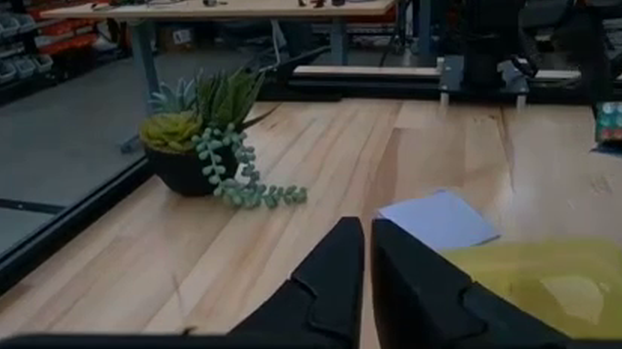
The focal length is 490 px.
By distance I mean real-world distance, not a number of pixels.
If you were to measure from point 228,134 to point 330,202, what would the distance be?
12.2cm

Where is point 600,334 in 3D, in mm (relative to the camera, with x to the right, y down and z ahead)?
(181, 100, 298)

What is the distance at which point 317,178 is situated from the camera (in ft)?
1.734

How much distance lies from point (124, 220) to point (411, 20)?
2828mm

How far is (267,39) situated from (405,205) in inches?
135.11

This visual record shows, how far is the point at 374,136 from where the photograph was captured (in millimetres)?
625

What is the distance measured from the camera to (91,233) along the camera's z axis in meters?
0.461

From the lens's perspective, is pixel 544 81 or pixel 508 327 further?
pixel 544 81

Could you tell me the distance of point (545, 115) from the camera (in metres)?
0.653

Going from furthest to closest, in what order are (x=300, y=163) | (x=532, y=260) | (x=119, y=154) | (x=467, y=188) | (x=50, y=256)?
(x=119, y=154), (x=300, y=163), (x=467, y=188), (x=50, y=256), (x=532, y=260)

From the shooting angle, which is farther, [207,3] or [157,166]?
[207,3]

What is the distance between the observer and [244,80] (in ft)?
1.674

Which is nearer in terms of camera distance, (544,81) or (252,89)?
(252,89)

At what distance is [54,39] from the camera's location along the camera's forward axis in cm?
375.8

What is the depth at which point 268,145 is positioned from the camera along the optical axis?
62.0cm

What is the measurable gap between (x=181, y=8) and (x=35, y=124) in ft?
5.052

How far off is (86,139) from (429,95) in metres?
2.608

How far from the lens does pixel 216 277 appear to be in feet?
1.267

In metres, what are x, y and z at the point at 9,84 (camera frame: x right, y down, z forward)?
(-2.128, -0.636, 3.489)

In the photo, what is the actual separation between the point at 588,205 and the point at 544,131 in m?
0.187

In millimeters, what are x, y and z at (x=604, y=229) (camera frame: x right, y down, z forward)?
(254, 47, 410)

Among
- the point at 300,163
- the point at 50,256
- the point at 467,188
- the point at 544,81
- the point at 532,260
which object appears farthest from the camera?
the point at 544,81

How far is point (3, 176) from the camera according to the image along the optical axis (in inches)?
99.10
